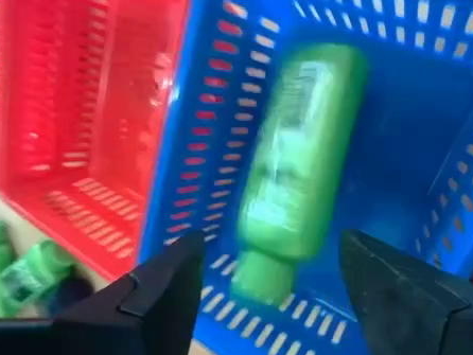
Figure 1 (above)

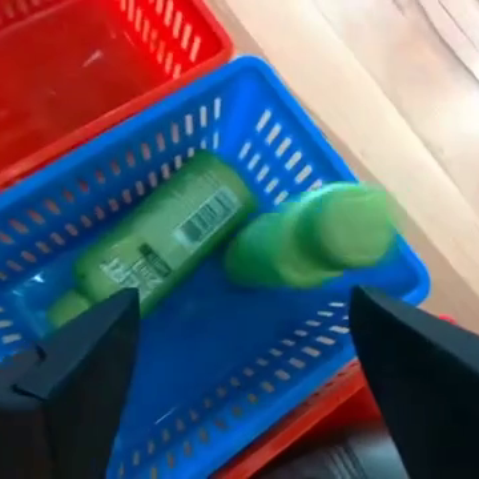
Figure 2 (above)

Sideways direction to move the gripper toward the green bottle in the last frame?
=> left
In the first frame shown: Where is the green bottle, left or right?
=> right
